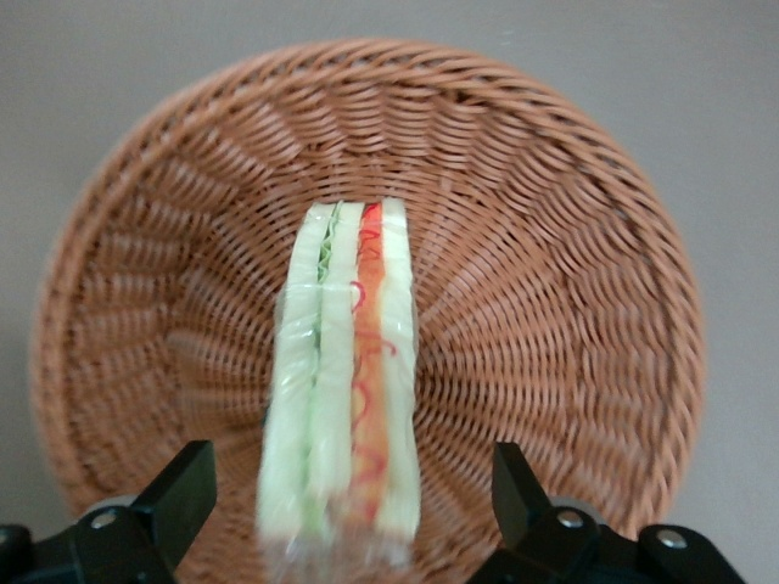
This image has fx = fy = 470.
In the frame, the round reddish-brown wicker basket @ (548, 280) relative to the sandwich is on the right.
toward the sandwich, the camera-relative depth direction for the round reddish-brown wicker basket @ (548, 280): closer
